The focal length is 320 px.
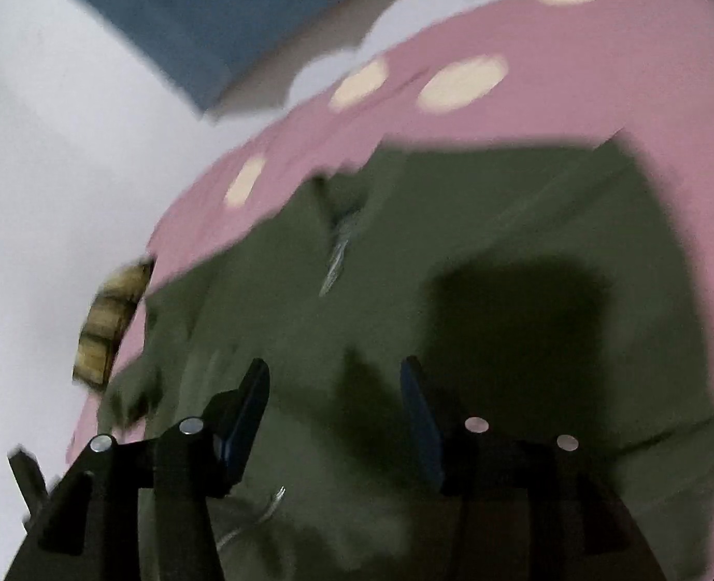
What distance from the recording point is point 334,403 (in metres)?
0.192

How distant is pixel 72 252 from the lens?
815 millimetres

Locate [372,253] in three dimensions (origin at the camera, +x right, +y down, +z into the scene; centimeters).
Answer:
(1.2, -2.7, 23.4)

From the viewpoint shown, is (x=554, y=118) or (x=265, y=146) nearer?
(x=554, y=118)

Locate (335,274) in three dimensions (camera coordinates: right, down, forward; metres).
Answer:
(-0.017, -0.013, 0.251)

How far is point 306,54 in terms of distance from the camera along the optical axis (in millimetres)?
594

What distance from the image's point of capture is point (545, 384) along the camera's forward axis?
0.120m

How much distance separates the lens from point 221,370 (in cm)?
28.4

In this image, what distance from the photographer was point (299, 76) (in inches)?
25.58

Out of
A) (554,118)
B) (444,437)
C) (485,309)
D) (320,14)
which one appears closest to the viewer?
(444,437)

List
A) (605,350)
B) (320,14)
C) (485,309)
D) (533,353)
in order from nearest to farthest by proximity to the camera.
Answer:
(605,350) → (533,353) → (485,309) → (320,14)

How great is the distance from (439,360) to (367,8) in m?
0.706

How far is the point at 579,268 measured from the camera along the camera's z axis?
0.433 ft

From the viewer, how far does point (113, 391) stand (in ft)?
1.513

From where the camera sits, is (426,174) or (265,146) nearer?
(426,174)

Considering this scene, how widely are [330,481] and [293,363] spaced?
0.310 feet

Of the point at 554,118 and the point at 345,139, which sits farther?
the point at 345,139

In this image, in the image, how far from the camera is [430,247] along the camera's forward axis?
203mm

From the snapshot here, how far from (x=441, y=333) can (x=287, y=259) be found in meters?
0.180

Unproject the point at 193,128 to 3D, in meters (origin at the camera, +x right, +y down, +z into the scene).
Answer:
(-0.499, -0.500, 0.799)

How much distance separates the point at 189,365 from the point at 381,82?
1.462 feet

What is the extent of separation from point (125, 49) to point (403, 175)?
3.064 ft

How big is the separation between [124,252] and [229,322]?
1.057 metres
